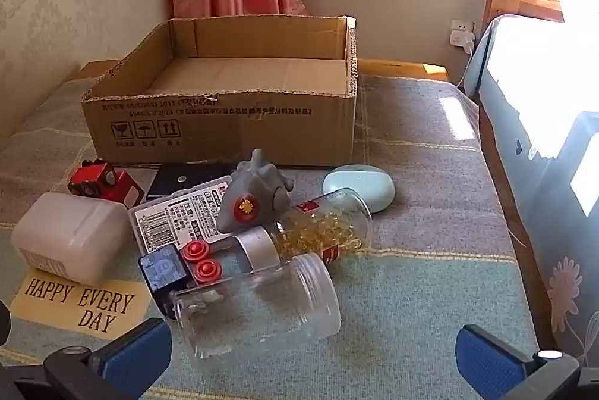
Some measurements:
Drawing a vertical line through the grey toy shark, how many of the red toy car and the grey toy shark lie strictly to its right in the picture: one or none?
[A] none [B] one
[A]

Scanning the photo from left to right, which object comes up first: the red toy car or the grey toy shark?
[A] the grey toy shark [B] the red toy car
[B]

